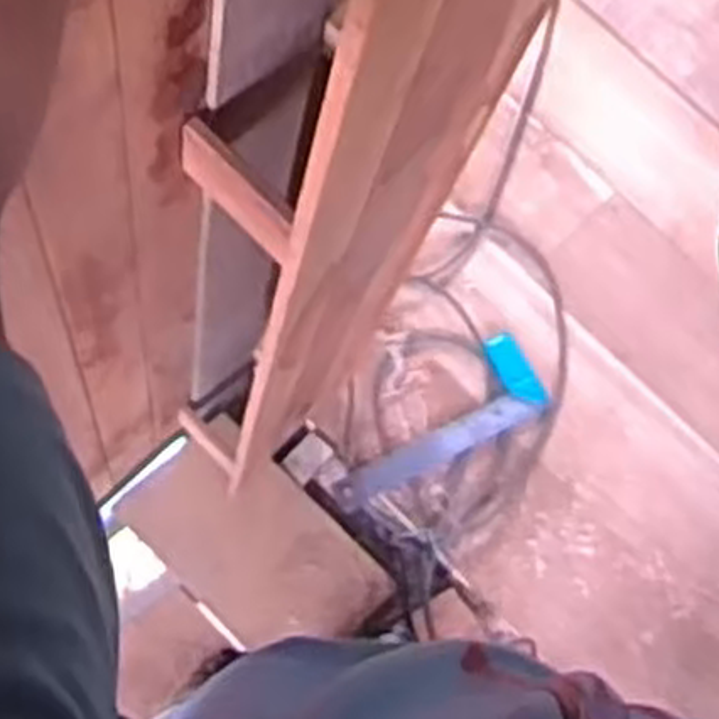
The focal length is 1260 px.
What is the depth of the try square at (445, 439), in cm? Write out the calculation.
Opposite edges: (346, 506), (517, 342)
Physical size ~ 29.7 cm
Size in the image = sqrt((517 - 346)**2 + (506 - 342)**2) = 237 px
Distance = focal length * physical size / size in the image = 1260 * 29.7 / 237 = 157.9 cm
